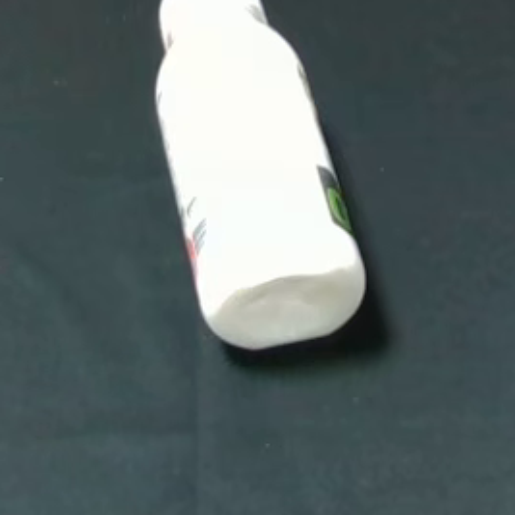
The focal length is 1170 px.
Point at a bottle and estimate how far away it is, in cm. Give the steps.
Pixel: (276, 265)
Endpoints: (171, 172), (322, 138)
Size in the image = sqrt((322 - 171)**2 + (172 - 138)**2) = 155 px
Physical size ~ 5.6 cm
Distance = focal length * physical size / size in the image = 1170 * 5.6 / 155 = 42.3 cm
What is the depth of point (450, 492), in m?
0.387
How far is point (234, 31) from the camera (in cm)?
44.4
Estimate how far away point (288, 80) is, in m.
0.434
